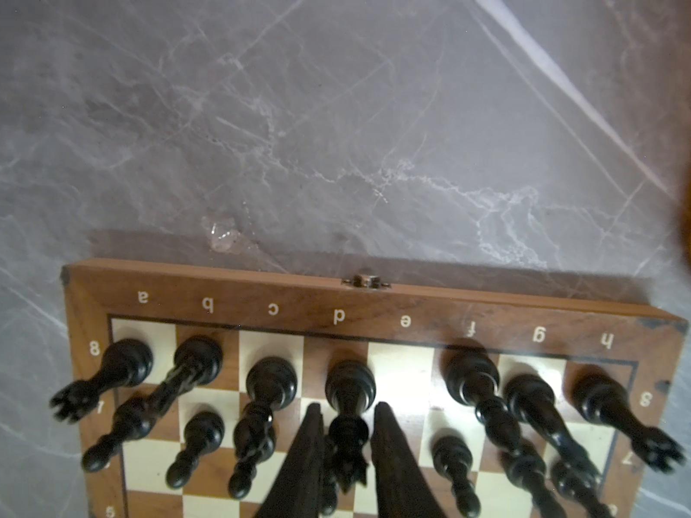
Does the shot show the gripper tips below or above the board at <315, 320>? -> In the shot, the gripper tips are below the board at <315, 320>.
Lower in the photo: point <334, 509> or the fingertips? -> In the photo, point <334, 509> appears lower than the fingertips.
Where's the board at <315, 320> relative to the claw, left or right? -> Looks like left.
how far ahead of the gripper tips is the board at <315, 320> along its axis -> I'd say 2.9 cm.
